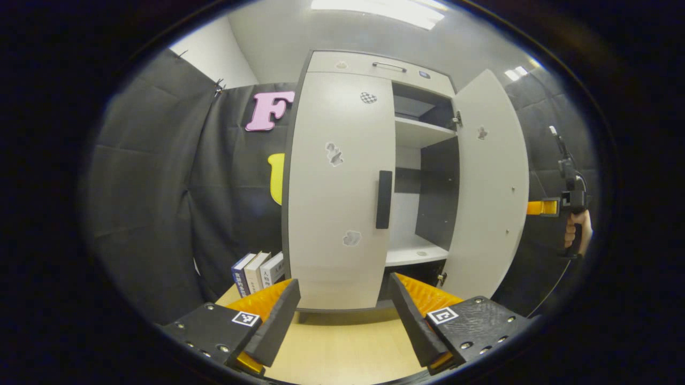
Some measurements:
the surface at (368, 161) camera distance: 41.1 centimetres
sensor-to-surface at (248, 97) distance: 83.6 centimetres
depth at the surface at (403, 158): 69.5 centimetres
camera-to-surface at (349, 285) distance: 43.0 centimetres
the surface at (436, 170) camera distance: 58.1 centimetres
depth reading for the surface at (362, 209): 41.6 centimetres
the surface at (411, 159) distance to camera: 70.0 centimetres
